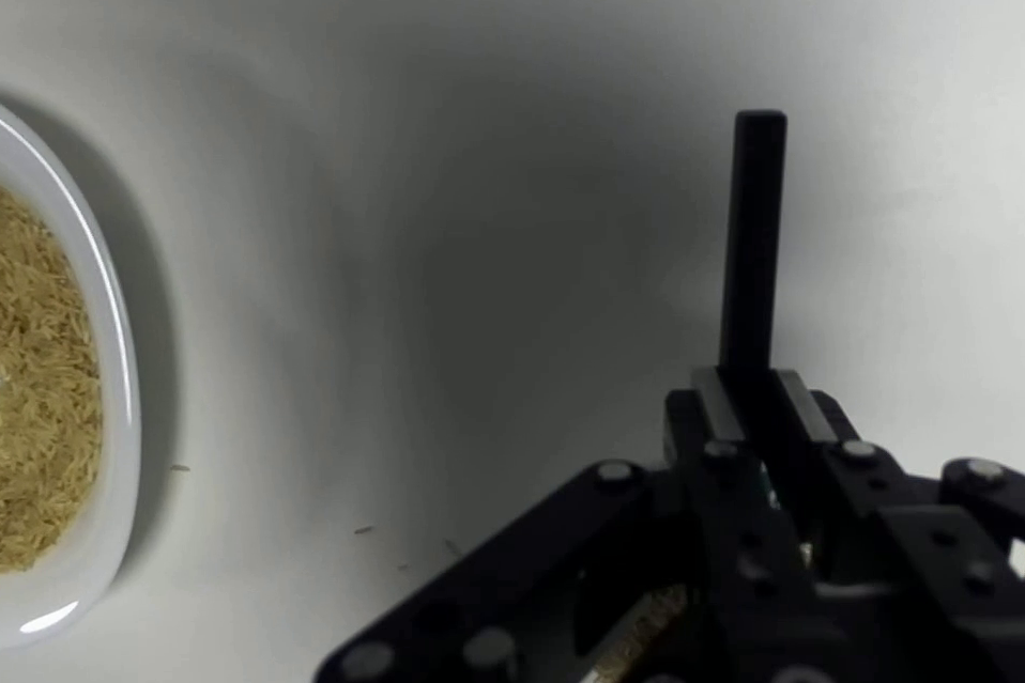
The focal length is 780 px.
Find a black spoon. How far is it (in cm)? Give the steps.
Pixel: (755, 243)
Edge pixels: (744, 372), (761, 110)
Size in the image = √((761 − 744)² + (372 − 110)²) = 263 px
Physical size ≈ 5.4 cm
Depth = focal length × physical size / size in the image = 780 × 5.4 / 263 = 16.0 cm
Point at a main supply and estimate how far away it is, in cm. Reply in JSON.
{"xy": [34, 425], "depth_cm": 29.1}
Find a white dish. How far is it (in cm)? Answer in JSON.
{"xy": [116, 382], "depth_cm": 27.5}
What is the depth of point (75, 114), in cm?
27.7
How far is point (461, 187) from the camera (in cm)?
27.0
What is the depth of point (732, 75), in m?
0.254
